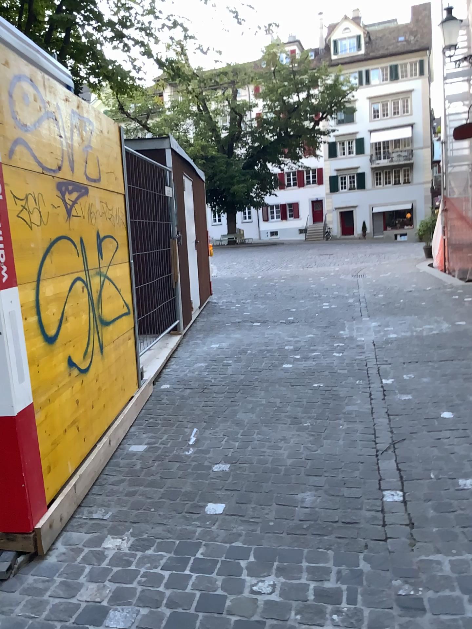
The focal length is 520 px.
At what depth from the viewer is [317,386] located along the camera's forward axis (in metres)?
4.21

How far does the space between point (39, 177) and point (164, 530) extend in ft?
5.71

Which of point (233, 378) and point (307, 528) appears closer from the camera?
point (307, 528)

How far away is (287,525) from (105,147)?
255 centimetres

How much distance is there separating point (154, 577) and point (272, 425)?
5.34ft

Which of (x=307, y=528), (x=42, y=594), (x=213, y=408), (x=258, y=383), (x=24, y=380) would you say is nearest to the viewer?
(x=42, y=594)

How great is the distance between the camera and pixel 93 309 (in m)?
3.09

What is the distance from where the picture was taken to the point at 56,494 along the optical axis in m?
2.40

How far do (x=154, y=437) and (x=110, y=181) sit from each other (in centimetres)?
173

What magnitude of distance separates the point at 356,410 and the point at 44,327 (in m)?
2.26

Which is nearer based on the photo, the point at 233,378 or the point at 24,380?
the point at 24,380

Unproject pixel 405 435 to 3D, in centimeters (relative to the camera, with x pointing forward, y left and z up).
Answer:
(322, -105, -79)

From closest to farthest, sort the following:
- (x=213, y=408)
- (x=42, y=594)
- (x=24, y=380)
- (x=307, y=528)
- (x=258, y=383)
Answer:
(x=42, y=594) → (x=24, y=380) → (x=307, y=528) → (x=213, y=408) → (x=258, y=383)

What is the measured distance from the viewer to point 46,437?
7.83 ft

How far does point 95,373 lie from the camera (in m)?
3.09

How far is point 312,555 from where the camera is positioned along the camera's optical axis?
2119 mm

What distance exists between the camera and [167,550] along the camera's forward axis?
2.19m

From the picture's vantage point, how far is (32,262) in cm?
229

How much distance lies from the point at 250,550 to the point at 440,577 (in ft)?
2.41

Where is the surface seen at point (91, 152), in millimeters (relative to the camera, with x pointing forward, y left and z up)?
(3188, 880, 949)

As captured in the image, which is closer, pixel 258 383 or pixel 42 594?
pixel 42 594

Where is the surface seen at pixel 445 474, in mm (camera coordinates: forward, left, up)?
(2701, -1087, -863)

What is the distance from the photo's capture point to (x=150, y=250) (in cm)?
480
